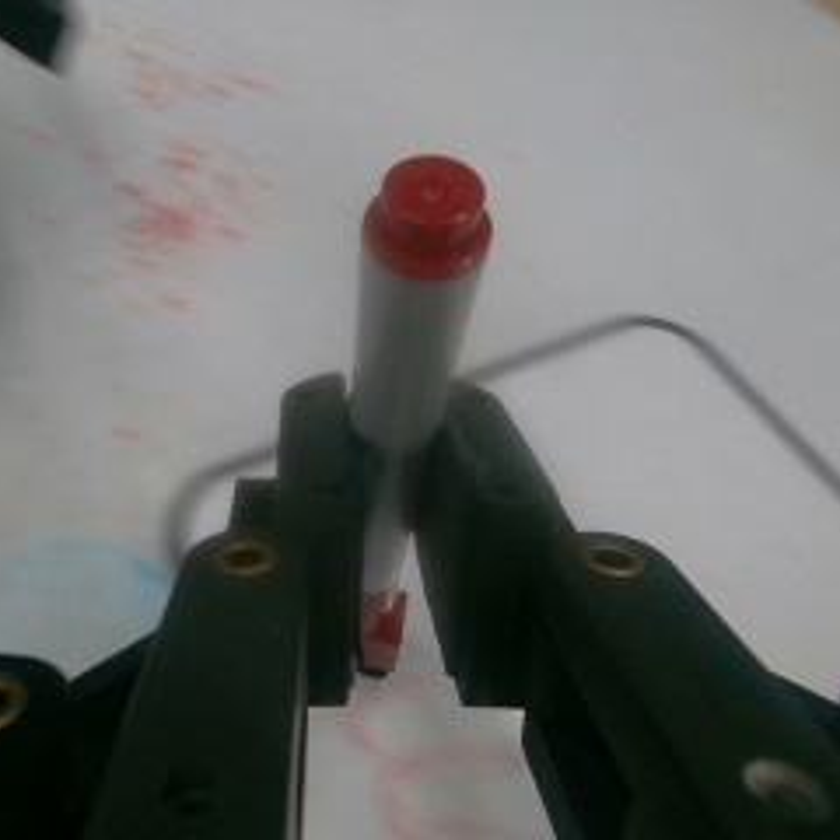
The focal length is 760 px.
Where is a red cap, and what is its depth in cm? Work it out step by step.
Pixel: (428, 222)
Edges: (365, 218), (488, 218)
Size in the image = 488 - 365 = 123 px
Real size ≈ 1.1 cm
Depth = focal length * real size / size in the image = 760 * 1.1 / 123 = 6.8 cm
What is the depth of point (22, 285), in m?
0.213
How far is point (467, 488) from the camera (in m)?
0.081
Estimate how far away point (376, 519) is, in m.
0.101
